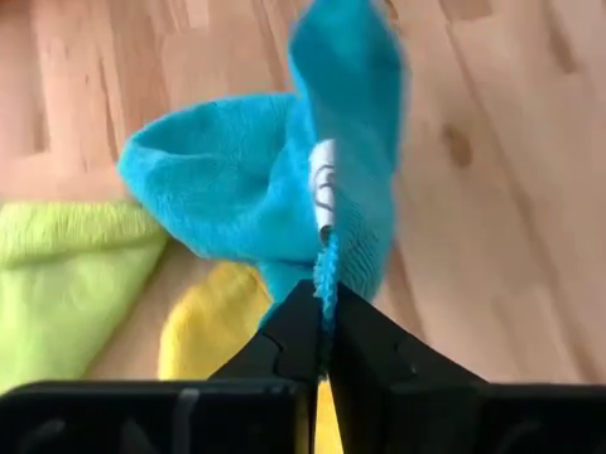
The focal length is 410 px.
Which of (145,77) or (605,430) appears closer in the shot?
(605,430)

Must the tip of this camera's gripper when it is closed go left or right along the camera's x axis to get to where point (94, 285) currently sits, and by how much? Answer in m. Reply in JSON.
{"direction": "left", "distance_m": 0.136}

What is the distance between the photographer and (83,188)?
281mm

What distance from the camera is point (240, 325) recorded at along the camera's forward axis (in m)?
0.261

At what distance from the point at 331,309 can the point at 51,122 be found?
0.965 feet

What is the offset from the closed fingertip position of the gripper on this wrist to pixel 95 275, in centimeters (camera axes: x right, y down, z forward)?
(-13.6, 1.0, 13.9)

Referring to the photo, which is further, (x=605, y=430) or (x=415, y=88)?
(x=415, y=88)

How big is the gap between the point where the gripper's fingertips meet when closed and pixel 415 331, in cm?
19.1

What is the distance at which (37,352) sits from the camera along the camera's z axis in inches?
9.18

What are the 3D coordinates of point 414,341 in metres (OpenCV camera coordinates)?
(0.019, 0.020, 0.072)

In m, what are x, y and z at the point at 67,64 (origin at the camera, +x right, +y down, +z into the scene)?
(-0.178, -0.123, 0.302)

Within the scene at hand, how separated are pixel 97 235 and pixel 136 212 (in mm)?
27

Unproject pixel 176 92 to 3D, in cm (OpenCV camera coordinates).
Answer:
(-9.5, -10.0, 30.2)

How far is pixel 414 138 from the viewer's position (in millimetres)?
303

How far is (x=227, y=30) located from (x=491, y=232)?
248 millimetres

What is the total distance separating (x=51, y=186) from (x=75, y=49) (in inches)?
4.30

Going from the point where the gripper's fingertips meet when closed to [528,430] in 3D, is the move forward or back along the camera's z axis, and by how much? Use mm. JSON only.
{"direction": "back", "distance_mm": 73}

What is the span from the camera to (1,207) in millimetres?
263

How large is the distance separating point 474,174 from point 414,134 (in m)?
0.052

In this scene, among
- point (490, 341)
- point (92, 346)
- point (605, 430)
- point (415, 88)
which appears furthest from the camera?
point (415, 88)

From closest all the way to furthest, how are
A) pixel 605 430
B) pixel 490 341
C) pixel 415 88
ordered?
pixel 605 430
pixel 490 341
pixel 415 88

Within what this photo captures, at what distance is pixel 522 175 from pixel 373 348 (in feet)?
0.929

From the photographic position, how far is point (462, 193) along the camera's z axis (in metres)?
0.298

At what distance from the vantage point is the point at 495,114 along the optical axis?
310 mm

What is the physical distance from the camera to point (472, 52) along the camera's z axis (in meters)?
0.319

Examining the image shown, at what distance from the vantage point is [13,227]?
0.248 meters
